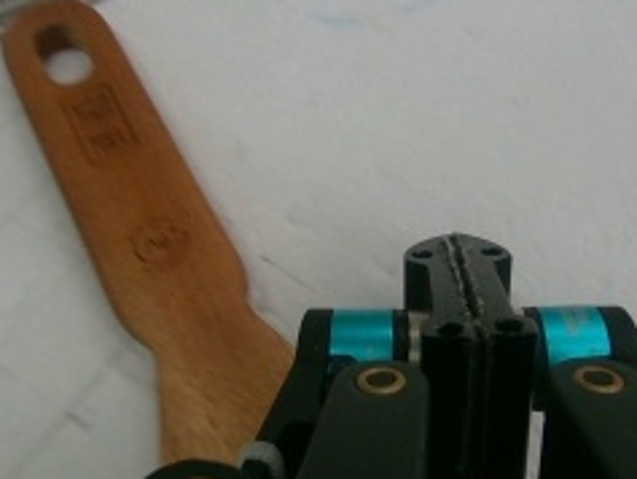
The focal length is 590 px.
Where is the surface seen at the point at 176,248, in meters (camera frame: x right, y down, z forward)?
(-0.028, 0.002, 0.123)

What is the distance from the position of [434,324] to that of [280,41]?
10.4 centimetres

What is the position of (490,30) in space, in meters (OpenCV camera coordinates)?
(0.046, -0.056, 0.155)

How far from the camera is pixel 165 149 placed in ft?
0.447

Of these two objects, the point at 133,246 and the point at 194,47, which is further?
the point at 194,47

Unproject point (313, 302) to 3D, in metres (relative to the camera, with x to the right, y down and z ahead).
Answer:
(-0.001, 0.013, 0.119)

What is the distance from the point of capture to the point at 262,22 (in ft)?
0.517

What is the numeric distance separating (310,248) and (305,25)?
0.066 metres

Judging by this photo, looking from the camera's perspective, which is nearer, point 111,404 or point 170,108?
point 111,404

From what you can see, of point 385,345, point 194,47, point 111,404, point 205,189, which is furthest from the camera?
point 194,47

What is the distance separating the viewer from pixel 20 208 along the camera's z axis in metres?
0.132

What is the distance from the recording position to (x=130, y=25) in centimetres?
15.8

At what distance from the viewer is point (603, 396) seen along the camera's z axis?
0.058 m

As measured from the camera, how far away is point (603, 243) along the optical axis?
0.123 meters

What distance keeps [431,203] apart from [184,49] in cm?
7.4

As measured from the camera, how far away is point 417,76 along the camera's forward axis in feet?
0.484

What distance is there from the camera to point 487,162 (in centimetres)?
13.4

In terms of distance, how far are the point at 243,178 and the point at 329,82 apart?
35mm

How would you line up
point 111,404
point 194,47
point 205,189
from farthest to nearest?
point 194,47 → point 205,189 → point 111,404

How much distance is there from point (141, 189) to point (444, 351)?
0.274 feet

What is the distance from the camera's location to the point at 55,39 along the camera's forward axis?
155 millimetres
